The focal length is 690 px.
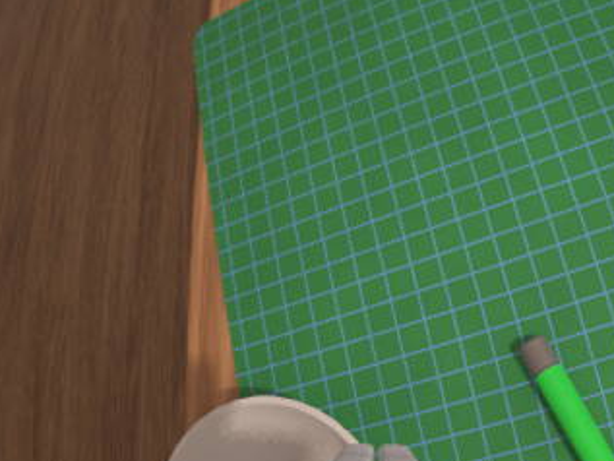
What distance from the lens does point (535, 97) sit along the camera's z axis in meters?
0.30

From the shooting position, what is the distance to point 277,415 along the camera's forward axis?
28.7 cm

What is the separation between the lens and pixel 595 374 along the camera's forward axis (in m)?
0.26

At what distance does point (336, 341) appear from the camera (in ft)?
1.02

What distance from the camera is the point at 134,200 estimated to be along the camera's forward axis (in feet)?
5.31

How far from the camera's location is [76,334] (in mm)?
1596

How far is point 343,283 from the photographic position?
31.8cm
